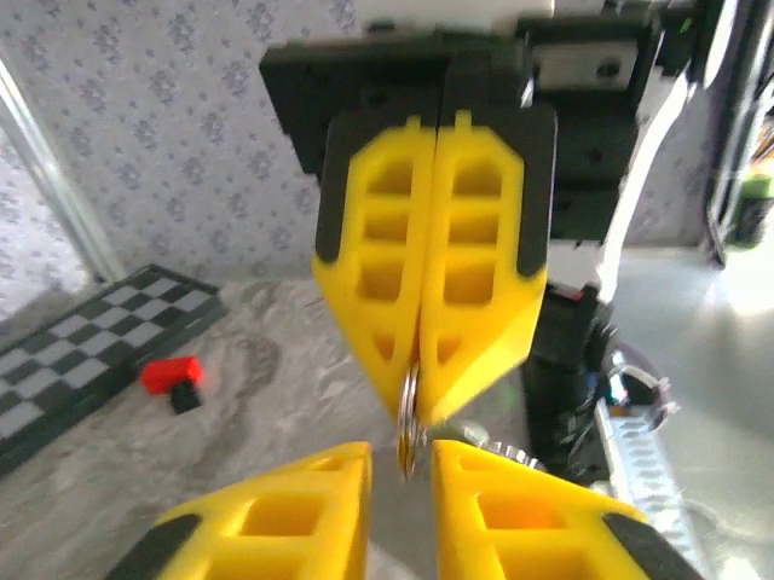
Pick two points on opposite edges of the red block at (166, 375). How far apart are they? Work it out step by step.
True span ≈ 7.2 cm
Opposite edges: (140, 380), (202, 369)
Span in pixels = sqrt((202 - 140)^2 + (380 - 369)^2) = 63 px
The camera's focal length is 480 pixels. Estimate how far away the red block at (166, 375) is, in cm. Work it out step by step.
Depth = focal length * true span / span in pixels = 480 * 7.2 / 63 = 54.9 cm
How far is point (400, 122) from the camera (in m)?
0.11
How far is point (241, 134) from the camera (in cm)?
71.8
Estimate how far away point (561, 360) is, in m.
0.41
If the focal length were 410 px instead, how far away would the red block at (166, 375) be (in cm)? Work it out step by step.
Depth = focal length * true span / span in pixels = 410 * 7.2 / 63 = 46.9 cm
